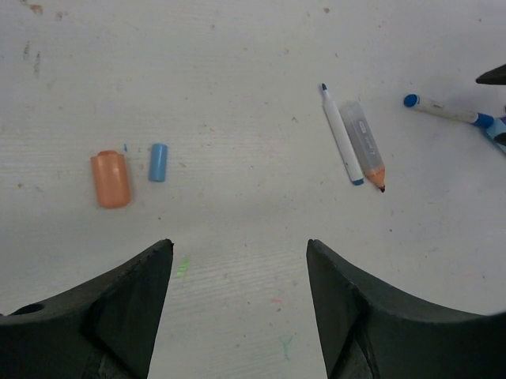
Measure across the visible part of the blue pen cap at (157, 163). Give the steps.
Physical span ≈ 3.1 cm
Endpoints: (156, 181), (159, 143)
Span in pixels = sqrt((159 - 156)^2 + (181 - 143)^2) = 38 px
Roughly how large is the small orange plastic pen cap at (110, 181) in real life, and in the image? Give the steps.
Physical span ≈ 4.3 cm
Endpoints: (106, 151), (115, 207)
Span in pixels = sqrt((115 - 106)^2 + (207 - 151)^2) = 57 px
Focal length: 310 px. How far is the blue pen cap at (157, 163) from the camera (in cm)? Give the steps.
Depth = focal length * physical span / span in pixels = 310 * 3.1 / 38 = 25.3 cm
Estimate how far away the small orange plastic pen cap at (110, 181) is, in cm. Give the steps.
Depth = focal length * physical span / span in pixels = 310 * 4.3 / 57 = 23.4 cm
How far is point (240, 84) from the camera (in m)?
0.285
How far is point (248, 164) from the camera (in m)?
0.288
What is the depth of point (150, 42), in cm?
25.6
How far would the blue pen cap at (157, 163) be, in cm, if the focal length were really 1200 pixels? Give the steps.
Depth = focal length * physical span / span in pixels = 1200 * 3.1 / 38 = 97.9 cm
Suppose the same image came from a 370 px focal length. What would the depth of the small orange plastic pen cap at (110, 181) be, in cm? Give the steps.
Depth = focal length * physical span / span in pixels = 370 * 4.3 / 57 = 27.9 cm
